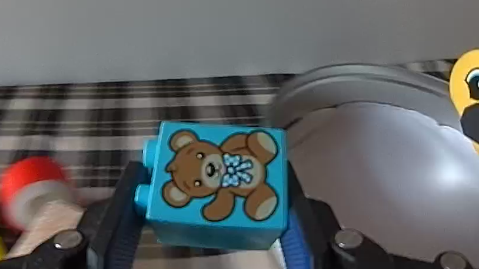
**Question:** Before I pick it up, is the blue block at column 216, row 189 wider than 60 mm?
[A] Yes [B] No
**Answer:** B

